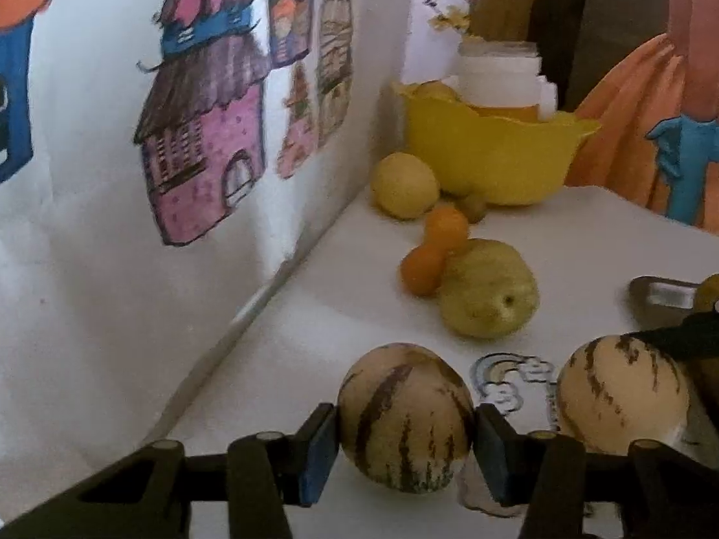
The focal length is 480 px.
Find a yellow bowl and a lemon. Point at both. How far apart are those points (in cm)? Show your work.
Yellow bowl: at (492, 155), depth ≈ 40.6 cm
Lemon: at (405, 184), depth ≈ 38.5 cm
Difference in the image plane ≈ 8.4 cm
Depth difference = 40.6 - 38.5 = 2.1 cm
Distance = √(difference in the image plane² + depth difference²) = √(8.4² + 2.1²) = 8.7 cm
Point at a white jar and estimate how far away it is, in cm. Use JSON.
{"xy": [502, 77], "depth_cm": 40.5}
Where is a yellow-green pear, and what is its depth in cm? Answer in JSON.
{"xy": [489, 297], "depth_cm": 24.3}
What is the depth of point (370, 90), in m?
0.385
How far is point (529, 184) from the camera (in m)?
0.435
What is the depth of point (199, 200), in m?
0.163
